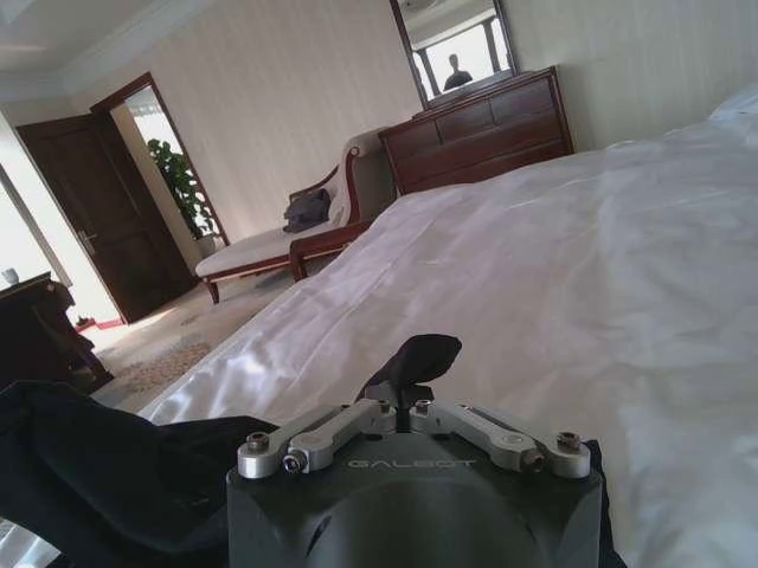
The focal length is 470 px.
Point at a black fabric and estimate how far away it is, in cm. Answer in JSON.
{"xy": [306, 212], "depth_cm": 355.6}
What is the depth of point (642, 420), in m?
0.367
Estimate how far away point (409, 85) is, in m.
3.419
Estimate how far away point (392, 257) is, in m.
0.981
